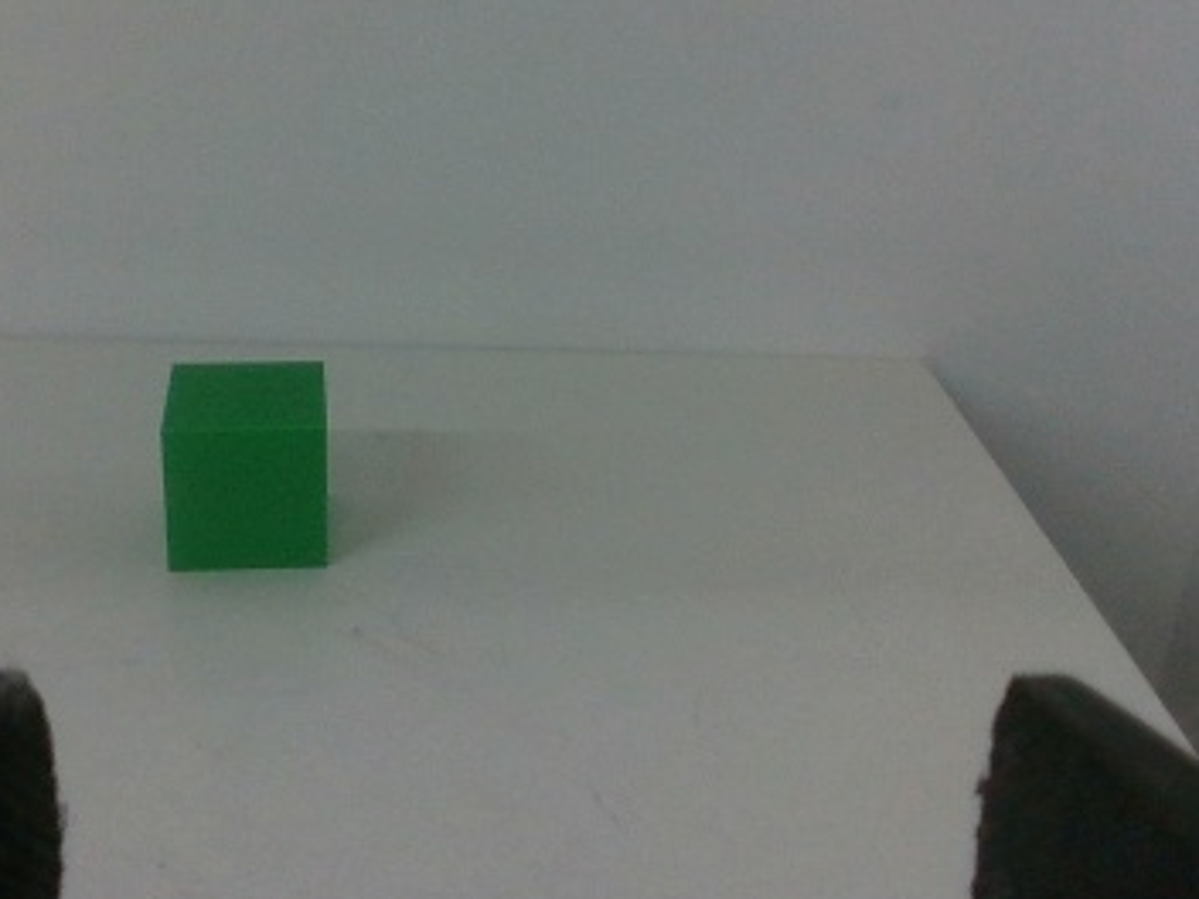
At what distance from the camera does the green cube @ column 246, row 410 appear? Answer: Estimated at 48.9 centimeters.
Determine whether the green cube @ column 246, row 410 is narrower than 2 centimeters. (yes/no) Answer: No.
